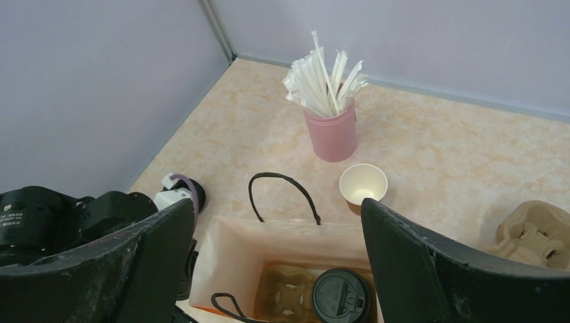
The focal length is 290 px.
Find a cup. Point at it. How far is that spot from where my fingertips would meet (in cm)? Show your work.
Where the fingertips would meet: pixel (277, 203), depth ≈ 14.9 cm
Cup: pixel (363, 183), depth ≈ 60.0 cm
Forward = object depth - fingertip depth = 60.0 - 14.9 = 45.1 cm
Right of the fingertips ≈ 16.5 cm
Down from the fingertips ≈ 2.1 cm
Straight-line distance = √(forward² + right² + down²) = √(45.1² + 16.5² + 2.1²) = 48.1 cm
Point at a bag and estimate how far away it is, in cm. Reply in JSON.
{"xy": [244, 243], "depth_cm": 44.9}
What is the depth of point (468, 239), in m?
0.537
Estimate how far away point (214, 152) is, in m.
0.799
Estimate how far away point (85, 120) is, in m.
0.709
